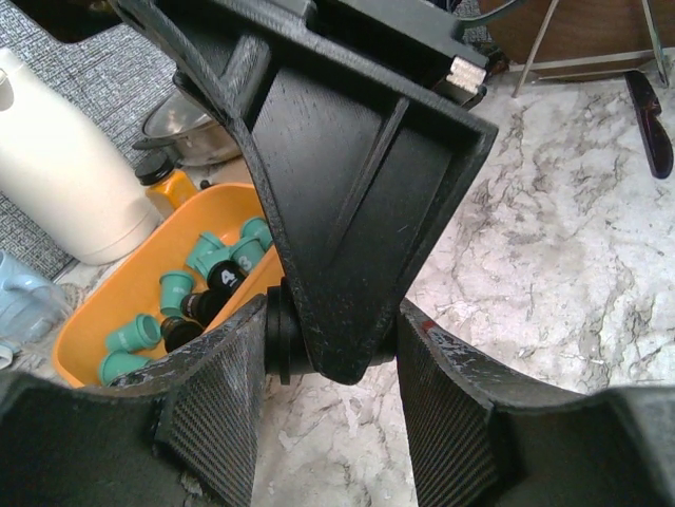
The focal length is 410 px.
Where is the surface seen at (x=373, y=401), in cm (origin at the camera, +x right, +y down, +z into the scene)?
(2.7, 10.9, 30.5)

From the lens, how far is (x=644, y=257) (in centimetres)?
31.7

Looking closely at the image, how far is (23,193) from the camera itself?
1.514 ft

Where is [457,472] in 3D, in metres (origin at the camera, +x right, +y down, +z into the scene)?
(0.021, 0.037, 0.070)

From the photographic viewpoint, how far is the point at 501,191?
0.41 m

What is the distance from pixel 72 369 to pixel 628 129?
57.5 centimetres

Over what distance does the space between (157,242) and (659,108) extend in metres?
0.54

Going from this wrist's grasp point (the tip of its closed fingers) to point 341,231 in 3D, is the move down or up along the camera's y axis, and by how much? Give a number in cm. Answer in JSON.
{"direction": "up", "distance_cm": 2.4}

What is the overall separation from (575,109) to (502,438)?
0.52 metres

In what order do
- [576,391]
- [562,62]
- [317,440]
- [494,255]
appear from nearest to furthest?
[576,391] → [317,440] → [494,255] → [562,62]

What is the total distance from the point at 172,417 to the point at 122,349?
37.8cm

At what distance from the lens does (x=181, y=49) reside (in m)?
0.10

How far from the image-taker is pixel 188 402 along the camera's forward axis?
0.07m

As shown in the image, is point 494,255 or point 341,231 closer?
point 341,231

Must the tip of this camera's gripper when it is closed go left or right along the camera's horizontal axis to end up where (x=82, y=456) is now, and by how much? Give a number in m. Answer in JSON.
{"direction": "left", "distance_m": 0.023}

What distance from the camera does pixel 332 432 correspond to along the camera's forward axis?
299 mm

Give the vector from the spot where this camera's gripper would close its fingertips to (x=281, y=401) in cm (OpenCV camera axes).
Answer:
(-3.9, 9.9, 17.9)

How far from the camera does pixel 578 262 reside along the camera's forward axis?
33.1 centimetres

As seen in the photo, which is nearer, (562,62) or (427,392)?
(427,392)

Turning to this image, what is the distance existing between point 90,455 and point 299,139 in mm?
81

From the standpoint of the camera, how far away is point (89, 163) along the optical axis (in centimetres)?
48.3

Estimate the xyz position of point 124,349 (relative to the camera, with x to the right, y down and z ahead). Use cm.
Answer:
(-20.2, 8.9, 39.0)

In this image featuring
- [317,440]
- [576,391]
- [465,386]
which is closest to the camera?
[465,386]

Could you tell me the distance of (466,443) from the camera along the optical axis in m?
0.06

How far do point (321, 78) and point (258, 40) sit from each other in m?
0.02

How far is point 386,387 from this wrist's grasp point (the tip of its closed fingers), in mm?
185
